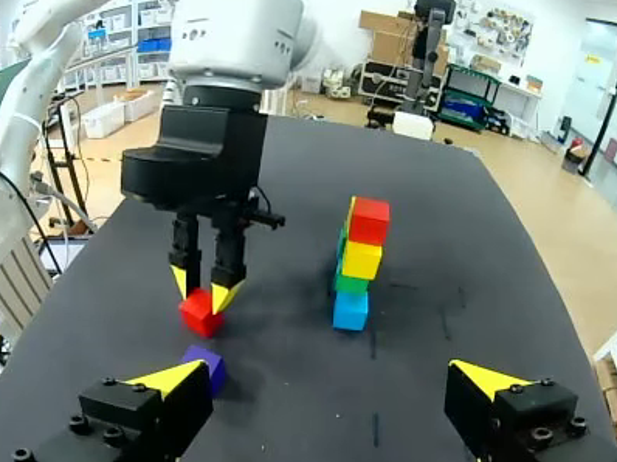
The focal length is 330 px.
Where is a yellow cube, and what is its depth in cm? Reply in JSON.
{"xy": [363, 258], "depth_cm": 28.8}
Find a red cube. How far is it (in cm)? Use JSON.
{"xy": [369, 216], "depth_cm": 27.3}
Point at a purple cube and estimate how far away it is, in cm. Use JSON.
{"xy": [194, 351], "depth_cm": 24.2}
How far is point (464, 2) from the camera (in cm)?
317.5
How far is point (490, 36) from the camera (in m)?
3.444
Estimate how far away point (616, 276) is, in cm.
183.5
